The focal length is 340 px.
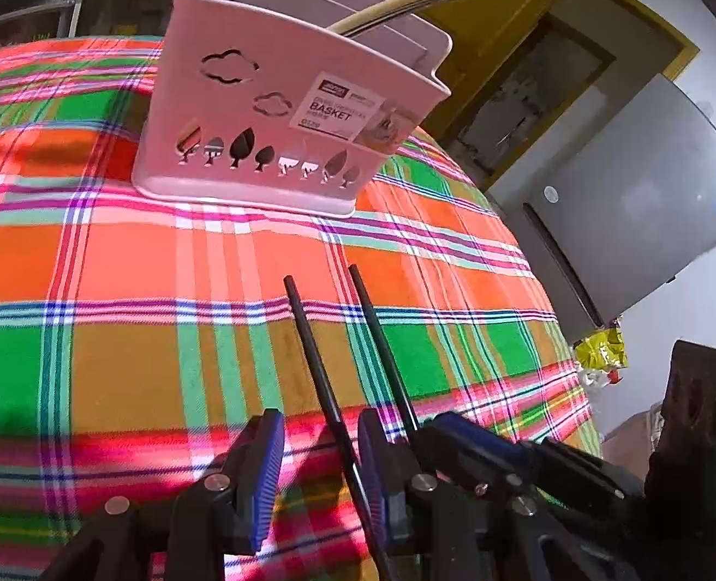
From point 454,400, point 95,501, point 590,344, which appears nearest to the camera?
point 95,501

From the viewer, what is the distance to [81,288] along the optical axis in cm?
10.2

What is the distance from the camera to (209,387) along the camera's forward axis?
11.3 centimetres

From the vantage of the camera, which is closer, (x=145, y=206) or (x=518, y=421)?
(x=145, y=206)

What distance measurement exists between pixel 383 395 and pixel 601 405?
4.131 feet

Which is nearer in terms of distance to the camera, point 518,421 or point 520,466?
point 520,466

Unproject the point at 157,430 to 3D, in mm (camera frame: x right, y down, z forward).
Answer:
(-69, 47, 93)

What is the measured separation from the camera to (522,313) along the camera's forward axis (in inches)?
10.93

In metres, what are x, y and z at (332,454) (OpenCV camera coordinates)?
(-0.010, 0.066, 0.124)

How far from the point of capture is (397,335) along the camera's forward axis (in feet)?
0.600

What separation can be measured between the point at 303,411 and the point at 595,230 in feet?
3.543

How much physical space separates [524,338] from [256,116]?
0.251 metres

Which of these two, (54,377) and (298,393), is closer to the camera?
(54,377)

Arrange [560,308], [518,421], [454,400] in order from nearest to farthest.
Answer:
[454,400], [518,421], [560,308]

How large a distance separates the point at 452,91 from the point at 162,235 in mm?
1970

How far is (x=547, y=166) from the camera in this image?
239.4 centimetres

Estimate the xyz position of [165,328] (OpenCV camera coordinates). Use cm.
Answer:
(-7.5, 1.4, 11.6)

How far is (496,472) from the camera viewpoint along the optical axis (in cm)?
11.2

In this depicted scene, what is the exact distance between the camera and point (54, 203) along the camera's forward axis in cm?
11.0

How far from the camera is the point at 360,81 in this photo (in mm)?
139

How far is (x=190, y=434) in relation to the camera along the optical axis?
3.92 inches

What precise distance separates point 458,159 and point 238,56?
3.560 metres

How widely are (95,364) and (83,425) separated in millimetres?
24
